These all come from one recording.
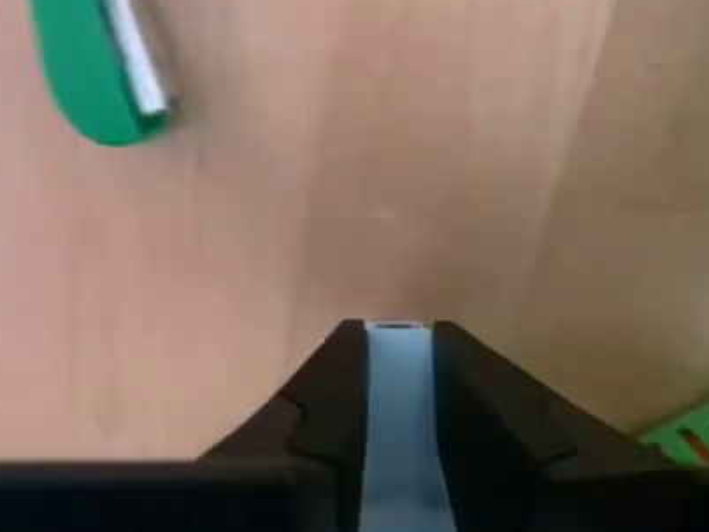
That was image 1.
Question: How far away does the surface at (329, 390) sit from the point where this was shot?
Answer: 0.076 m

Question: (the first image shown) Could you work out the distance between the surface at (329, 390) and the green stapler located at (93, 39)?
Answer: 0.066 m

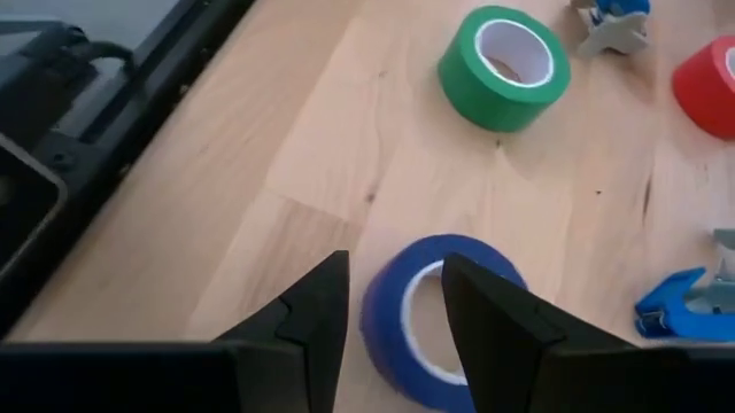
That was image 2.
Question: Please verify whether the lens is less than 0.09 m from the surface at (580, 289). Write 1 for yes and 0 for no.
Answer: 0

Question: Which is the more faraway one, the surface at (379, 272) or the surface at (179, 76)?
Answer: the surface at (179, 76)

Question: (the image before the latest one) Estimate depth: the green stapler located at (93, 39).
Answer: 0.089 m

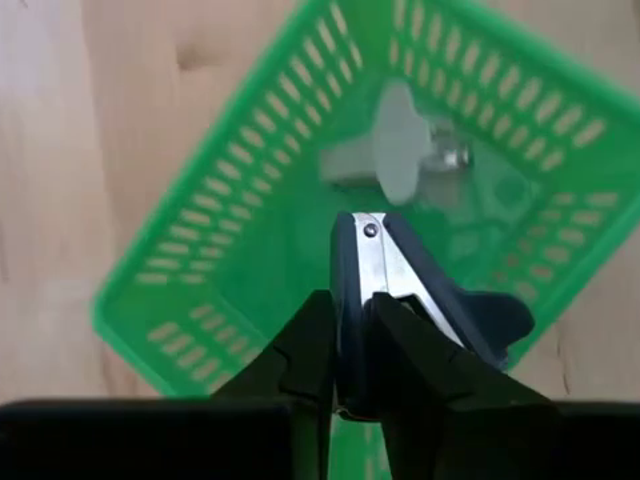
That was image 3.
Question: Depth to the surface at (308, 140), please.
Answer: 0.176 m

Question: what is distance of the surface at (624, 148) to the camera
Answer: 0.123 m

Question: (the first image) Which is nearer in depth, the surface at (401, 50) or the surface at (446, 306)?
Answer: the surface at (401, 50)

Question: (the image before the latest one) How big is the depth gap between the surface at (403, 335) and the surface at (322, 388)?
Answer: 0.052 m

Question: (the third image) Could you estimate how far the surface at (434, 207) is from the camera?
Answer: 0.175 m

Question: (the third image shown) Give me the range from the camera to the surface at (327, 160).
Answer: 0.176 m

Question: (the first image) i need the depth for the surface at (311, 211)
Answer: 0.114 m

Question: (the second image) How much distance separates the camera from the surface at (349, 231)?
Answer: 0.158 m

